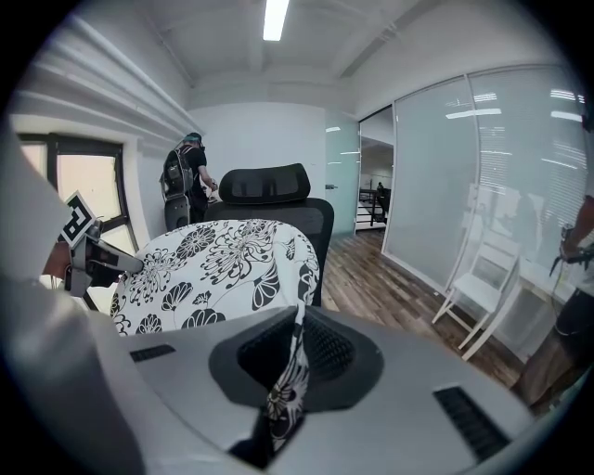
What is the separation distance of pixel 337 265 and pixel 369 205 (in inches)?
79.84

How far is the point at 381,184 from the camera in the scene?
273.4 centimetres

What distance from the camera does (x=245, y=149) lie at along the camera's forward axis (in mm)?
1881

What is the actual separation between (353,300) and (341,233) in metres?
1.639

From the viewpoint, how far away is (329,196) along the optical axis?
2.387 metres

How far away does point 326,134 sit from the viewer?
2.039 m

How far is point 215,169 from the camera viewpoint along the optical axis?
187.0 cm

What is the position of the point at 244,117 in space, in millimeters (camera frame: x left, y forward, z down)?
(864, 1712, -1898)

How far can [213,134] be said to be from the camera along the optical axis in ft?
5.571

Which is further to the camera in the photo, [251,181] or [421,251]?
[421,251]

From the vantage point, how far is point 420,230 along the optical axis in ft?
4.448

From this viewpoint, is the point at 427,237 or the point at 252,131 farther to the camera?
the point at 252,131

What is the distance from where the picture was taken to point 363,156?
2.470m

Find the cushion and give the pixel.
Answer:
[223, 269]

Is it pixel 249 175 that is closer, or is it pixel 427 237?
pixel 249 175

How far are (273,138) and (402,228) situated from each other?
2.308 meters

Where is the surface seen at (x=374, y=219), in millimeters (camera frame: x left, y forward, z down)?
(-1825, 3161, -454)

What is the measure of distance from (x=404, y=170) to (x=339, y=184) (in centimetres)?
111.1
